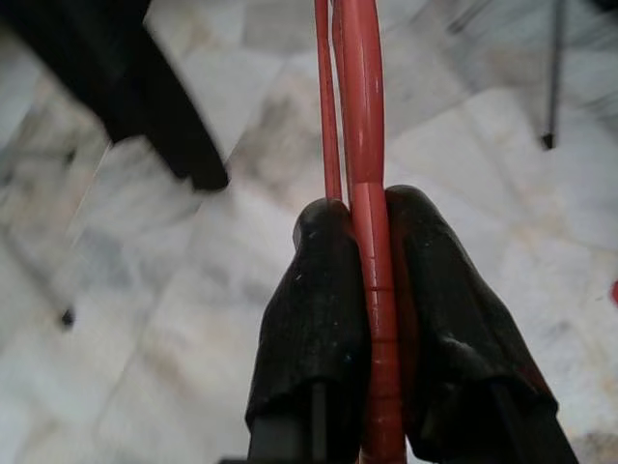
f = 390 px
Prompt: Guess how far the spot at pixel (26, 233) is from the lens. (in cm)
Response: Looks like 91.0 cm.

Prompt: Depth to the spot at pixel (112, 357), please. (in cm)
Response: Estimated at 76.6 cm.

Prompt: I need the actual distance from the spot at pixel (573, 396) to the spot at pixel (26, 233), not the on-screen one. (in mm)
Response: Somewhere around 1162 mm.

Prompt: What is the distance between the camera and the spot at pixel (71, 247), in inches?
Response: 34.6 in from the camera.

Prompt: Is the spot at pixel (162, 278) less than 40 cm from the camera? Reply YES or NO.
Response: NO

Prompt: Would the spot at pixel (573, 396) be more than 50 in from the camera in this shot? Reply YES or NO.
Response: NO

